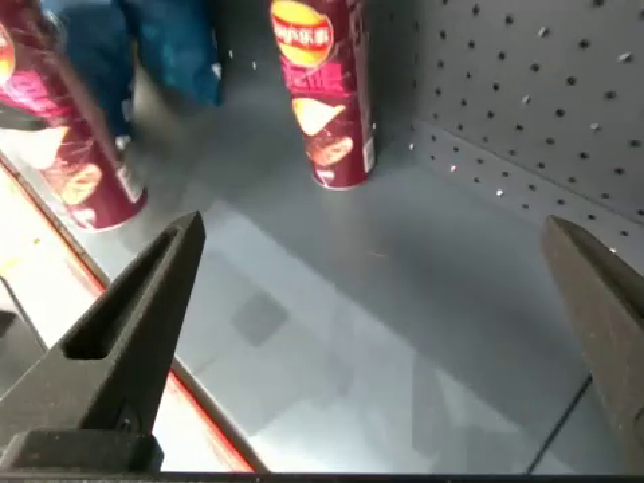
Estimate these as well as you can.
Query: Depth reading at the held can at (x=38, y=109)? Use inches.
Result: 11.3in
Query: Find the distance between the standing can at (x=325, y=87) and the camera. Use inches.
Result: 13.3in
Query: Camera-to-point at (x=603, y=67) range? Use inches.
Result: 9.6in
Query: For this image, determine the depth of the point at (x=616, y=325). Use inches.
Result: 3.4in
Query: Which object has the greater depth, the point at (x=487, y=399) or the point at (x=483, y=167)?
Result: the point at (x=483, y=167)
Query: What distance separates the point at (x=530, y=248) from the camera? Use inches.
Result: 14.5in
Query: Between the standing can at (x=325, y=87) and the point at (x=148, y=379), what's the distance? Use inches.
Result: 11.4in
